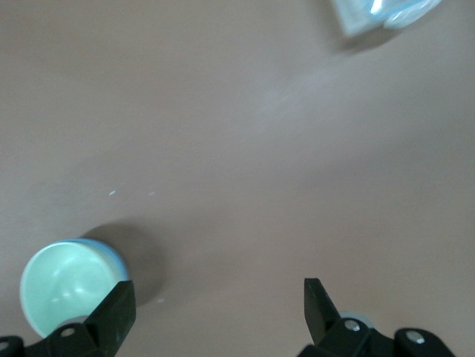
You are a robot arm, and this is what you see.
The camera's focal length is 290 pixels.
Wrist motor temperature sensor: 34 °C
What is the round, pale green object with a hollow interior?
It appears to be a cup or small bowl.
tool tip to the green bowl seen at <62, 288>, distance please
Something like 14.3 inches.
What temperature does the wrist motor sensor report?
34 °C
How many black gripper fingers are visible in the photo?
Two black gripper fingers are visible.
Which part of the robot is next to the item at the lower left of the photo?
The left black gripper finger is next to the pale green cup or bowl.
